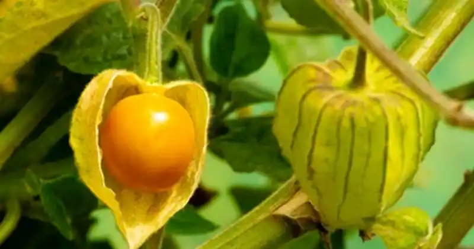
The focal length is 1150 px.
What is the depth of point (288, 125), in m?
0.23
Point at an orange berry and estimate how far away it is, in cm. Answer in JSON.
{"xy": [147, 142], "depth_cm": 21.4}
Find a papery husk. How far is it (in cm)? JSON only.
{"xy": [352, 137], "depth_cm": 22.5}
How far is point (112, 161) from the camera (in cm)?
21.8
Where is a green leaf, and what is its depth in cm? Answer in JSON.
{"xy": [252, 148], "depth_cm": 29.2}
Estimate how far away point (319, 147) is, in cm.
22.9
